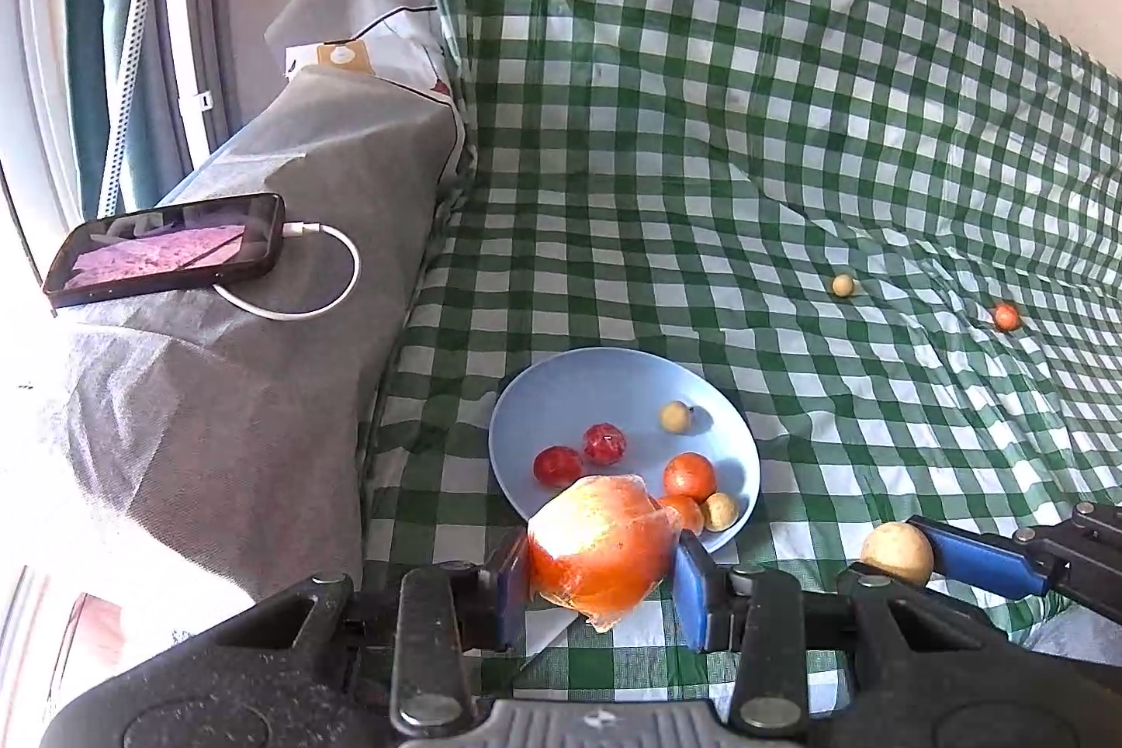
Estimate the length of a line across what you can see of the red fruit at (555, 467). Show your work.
Real span ≈ 3.2 cm
Opposite edges: (535, 478), (578, 456)
Apparent span = √((578 − 535)² + (478 − 456)²) = 48 px
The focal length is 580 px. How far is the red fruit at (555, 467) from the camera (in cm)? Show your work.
Distance = focal length × real span / apparent span = 580 × 3.2 / 48 = 38.7 cm
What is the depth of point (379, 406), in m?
0.41
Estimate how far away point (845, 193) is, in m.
0.73
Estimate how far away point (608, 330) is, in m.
0.52
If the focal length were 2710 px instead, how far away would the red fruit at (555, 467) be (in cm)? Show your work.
Distance = focal length × real span / apparent span = 2710 × 3.2 / 48 = 180.7 cm
